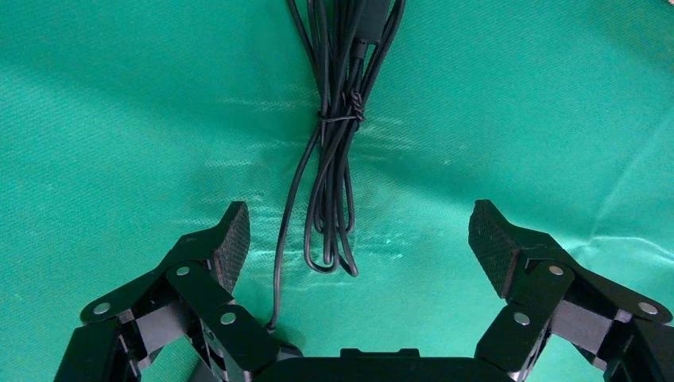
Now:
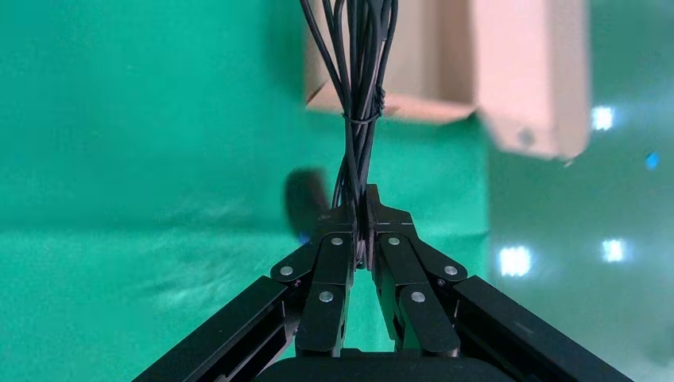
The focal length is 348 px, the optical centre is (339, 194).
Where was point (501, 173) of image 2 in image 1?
out of view
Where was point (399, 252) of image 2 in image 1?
on the gripper
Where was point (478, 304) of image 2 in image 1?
on the gripper
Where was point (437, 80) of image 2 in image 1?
out of view
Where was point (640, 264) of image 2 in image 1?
out of view
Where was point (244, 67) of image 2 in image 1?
out of view
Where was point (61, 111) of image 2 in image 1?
out of view
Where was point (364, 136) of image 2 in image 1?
moved
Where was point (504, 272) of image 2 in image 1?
out of view
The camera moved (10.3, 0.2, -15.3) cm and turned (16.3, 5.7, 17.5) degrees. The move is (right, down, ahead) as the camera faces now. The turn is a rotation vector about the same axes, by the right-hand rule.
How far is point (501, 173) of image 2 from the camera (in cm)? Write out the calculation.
Same point in image 1: out of view, so can't triangulate
Depth by eye ~ 45.4 cm
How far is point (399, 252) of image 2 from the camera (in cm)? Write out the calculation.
Same point in image 1: it moves with the camera, so can't triangulate
Depth by eye ~ 10.9 cm
